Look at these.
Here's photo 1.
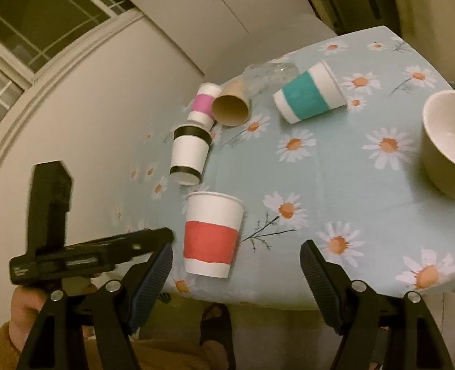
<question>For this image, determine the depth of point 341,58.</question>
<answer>roughly 310 millimeters</answer>
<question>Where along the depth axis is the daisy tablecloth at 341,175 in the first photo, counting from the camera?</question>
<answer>roughly 218 millimeters</answer>
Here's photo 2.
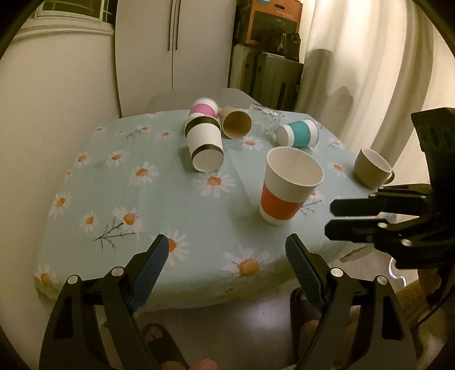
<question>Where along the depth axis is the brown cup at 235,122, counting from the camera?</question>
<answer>roughly 395 millimeters</answer>
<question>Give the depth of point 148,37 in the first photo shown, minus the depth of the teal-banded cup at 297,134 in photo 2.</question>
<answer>788 millimeters</answer>
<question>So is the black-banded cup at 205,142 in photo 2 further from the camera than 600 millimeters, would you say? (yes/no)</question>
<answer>no</answer>
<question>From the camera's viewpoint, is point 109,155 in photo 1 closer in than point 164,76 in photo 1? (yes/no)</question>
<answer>yes</answer>
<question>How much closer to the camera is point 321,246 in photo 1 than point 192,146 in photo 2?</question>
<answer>93 millimeters</answer>
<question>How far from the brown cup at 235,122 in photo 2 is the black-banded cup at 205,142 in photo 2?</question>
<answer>roughly 152 millimeters</answer>
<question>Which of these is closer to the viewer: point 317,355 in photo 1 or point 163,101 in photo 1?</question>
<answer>point 317,355 in photo 1</answer>
